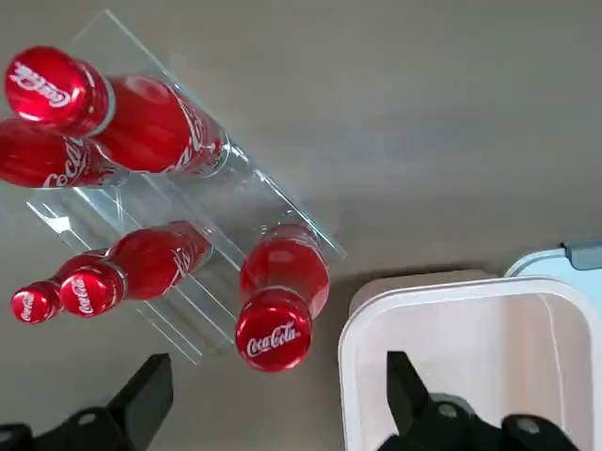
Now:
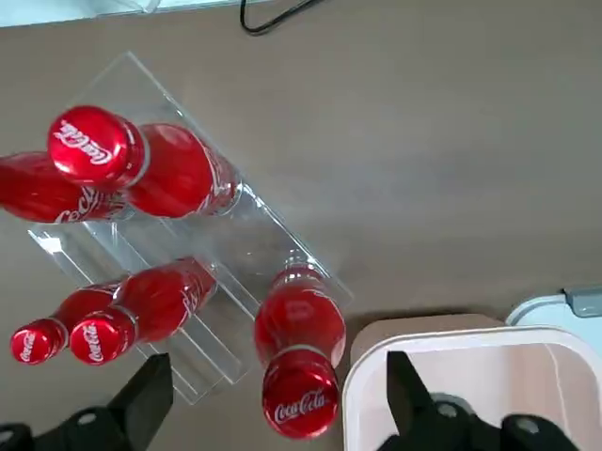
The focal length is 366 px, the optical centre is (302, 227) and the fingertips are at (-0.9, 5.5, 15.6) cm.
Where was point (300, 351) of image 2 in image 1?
[274, 290]
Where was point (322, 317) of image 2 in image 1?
[302, 263]
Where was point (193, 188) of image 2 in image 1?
[168, 140]
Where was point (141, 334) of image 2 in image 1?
[131, 290]
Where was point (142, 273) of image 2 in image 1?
[133, 233]
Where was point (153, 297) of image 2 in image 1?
[143, 254]
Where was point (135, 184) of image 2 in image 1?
[103, 133]
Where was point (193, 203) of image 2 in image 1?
[170, 157]
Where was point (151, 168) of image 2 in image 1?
[118, 116]
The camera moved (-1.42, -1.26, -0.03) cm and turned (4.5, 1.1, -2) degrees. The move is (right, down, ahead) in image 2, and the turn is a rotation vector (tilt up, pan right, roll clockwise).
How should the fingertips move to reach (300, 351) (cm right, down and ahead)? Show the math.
Same point in image 1: (274, 290)
Lens distortion: small
Corrected for the turn = (274, 290) rotated by (-4.5, -1.1, 2) degrees = (264, 319)
Parallax in x = 264 - 300 = -36 px
Pixels from centre = 264 - 302 = -38 px
Depth = (focal length · move right - pixels from centre · move ahead) / parallax = (366 · (-1.42) - (-38) · (-0.03)) / (-36) = (-519.72 - 1.14) / (-36) = -520.86 / (-36) = 14.5 cm
Right of the camera = (x - centre x) · depth / focal length = (300 - 302) · 14.5 / 366 = -0.1 cm
Down from the camera = (y - centre y) · depth / focal length = (351 - 227) · 14.5 / 366 = 4.9 cm
Offset = (right, down, depth) - fingertips = (-0.1, 4.9, 14.5) - (-0.9, 5.5, 15.6) = (0.8, -0.6, -1.1) cm
Would the fingertips close on that exact spot? yes
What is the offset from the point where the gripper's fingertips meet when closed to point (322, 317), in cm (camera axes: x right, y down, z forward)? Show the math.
Same point in image 1: (302, 263)
Lens distortion: small
Corrected for the turn = (302, 263) rotated by (-4.5, -1.1, 2) degrees = (293, 292)
Parallax in x = 293 - 322 = -29 px
Pixels from centre = 293 - 302 = -9 px
Depth = (focal length · move right - pixels from centre · move ahead) / parallax = (366 · (-1.42) - (-9) · (-0.03)) / (-29) = (-519.72 - 0.27) / (-29) = -519.99 / (-29) = 17.9 cm
Right of the camera = (x - centre x) · depth / focal length = (322 - 302) · 17.9 / 366 = 1.0 cm
Down from the camera = (y - centre y) · depth / focal length = (317 - 227) · 17.9 / 366 = 4.4 cm
Offset = (right, down, depth) - fingertips = (1.0, 4.4, 17.9) - (-0.9, 5.5, 15.6) = (1.9, -1.1, 2.3) cm
Would the fingertips close on that exact spot? no
